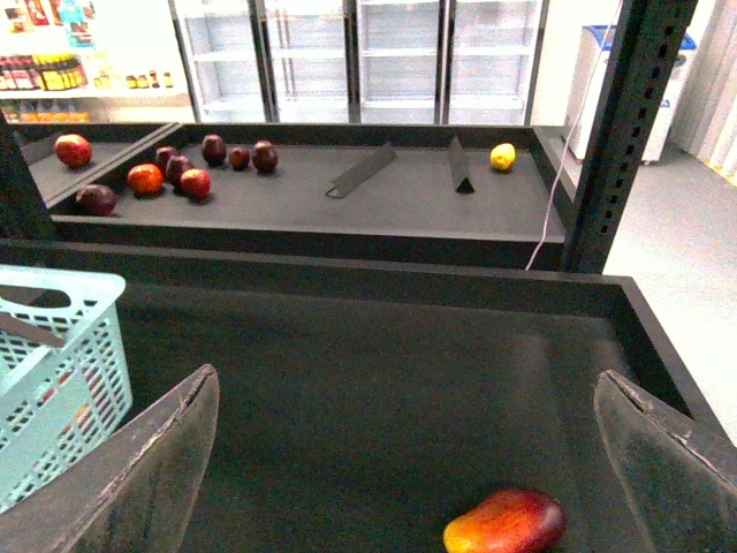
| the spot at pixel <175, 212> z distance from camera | 112.2 cm |
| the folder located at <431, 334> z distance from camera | not in view |
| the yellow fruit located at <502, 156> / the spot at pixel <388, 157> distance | 33.9 cm |
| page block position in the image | not in frame |
